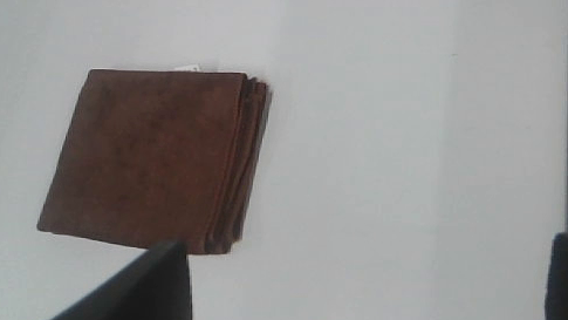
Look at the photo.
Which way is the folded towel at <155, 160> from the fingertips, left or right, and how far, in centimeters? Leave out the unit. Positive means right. -16.6
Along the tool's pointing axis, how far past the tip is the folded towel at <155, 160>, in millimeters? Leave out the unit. 346
